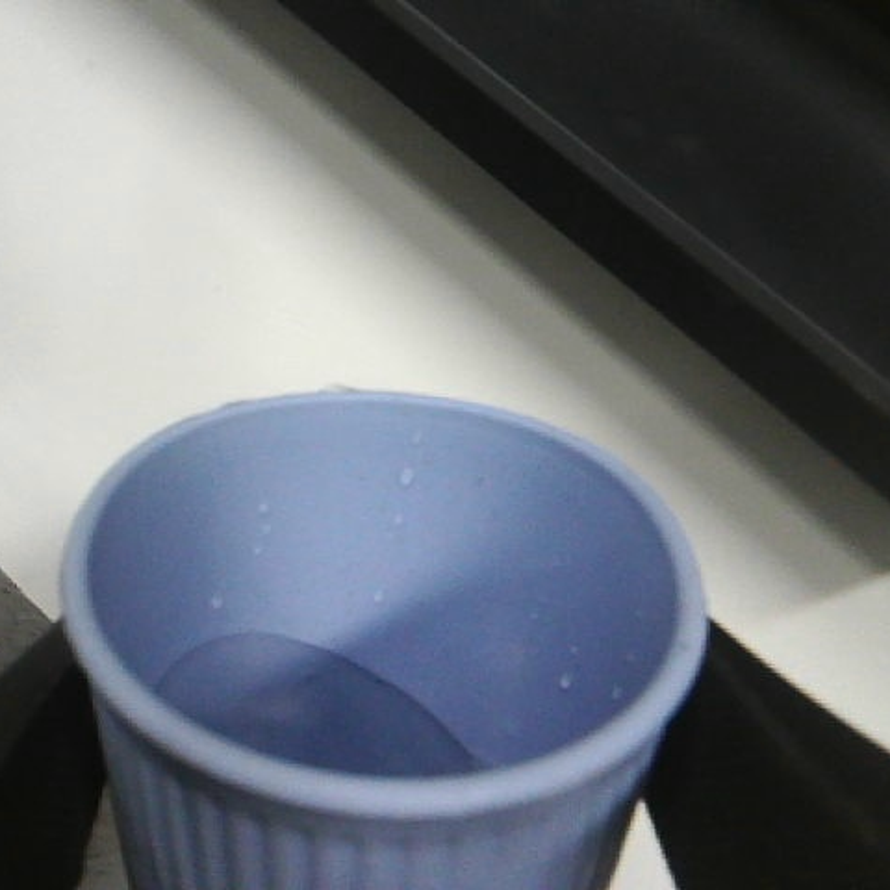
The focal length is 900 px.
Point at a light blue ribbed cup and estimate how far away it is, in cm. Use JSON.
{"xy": [458, 547], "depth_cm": 15.3}
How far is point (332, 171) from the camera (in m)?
0.357
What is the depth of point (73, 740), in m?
0.097
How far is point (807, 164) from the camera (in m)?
0.273
